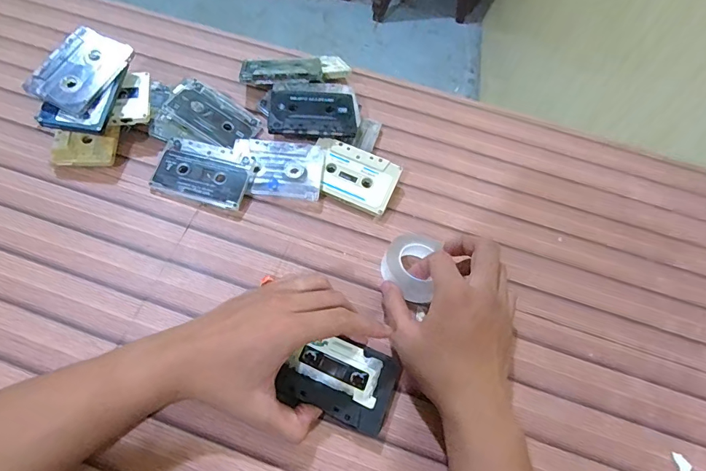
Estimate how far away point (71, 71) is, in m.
0.43
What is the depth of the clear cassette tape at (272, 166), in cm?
45.0
